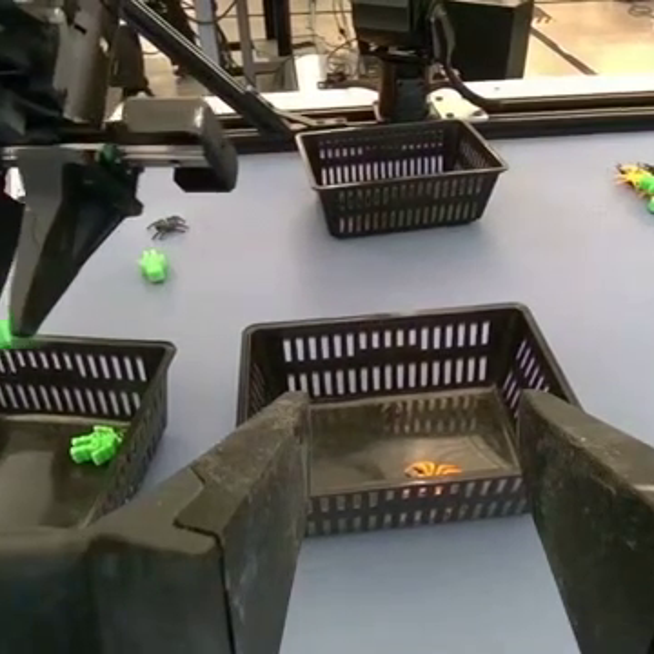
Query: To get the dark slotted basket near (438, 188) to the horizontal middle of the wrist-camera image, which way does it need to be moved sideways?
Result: left
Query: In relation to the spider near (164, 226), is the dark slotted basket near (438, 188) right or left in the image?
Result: right
